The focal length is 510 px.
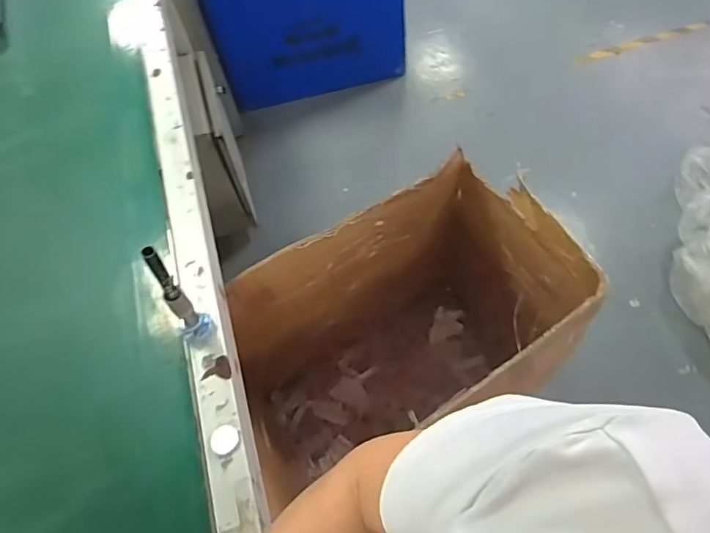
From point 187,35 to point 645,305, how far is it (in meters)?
1.411

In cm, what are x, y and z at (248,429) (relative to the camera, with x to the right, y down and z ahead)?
(-11.7, 18.1, 61.6)

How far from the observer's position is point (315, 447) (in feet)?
4.109

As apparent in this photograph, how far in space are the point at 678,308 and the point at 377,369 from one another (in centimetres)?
84.1

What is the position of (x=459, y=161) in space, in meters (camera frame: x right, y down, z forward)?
(0.187, -0.187, 0.872)

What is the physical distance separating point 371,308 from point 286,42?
0.878m

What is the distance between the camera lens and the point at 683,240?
1316 millimetres

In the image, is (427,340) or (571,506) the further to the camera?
(427,340)

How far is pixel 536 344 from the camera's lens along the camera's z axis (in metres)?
0.707

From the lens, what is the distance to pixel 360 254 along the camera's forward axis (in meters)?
0.980

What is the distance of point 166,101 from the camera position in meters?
0.837

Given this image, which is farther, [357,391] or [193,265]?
[357,391]

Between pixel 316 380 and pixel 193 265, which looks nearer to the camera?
pixel 193 265

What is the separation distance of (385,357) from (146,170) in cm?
73.7

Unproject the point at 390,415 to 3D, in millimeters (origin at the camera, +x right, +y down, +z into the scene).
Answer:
(91, 348, 1251)

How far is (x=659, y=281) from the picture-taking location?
1.357 m

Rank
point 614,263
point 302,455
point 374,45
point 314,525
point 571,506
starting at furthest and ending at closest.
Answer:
1. point 374,45
2. point 614,263
3. point 302,455
4. point 314,525
5. point 571,506

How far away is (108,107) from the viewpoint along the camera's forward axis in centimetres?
86.0

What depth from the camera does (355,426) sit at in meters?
1.248

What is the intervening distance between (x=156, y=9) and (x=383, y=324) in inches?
33.22

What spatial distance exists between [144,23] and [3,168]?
352mm

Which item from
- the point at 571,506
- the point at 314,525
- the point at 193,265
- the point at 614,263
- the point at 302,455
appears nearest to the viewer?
the point at 571,506

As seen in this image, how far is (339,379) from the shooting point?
1.296 meters
